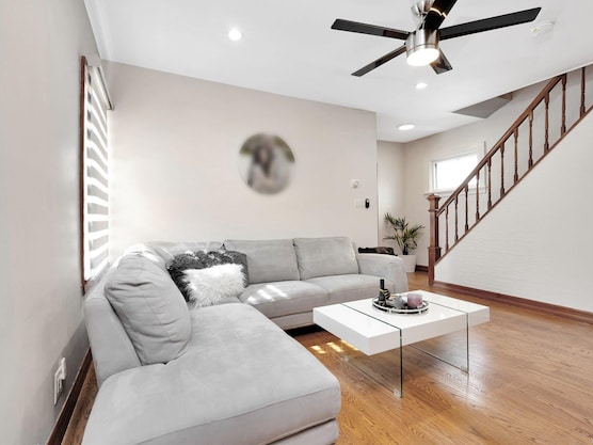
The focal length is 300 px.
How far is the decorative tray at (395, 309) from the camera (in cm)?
205.5
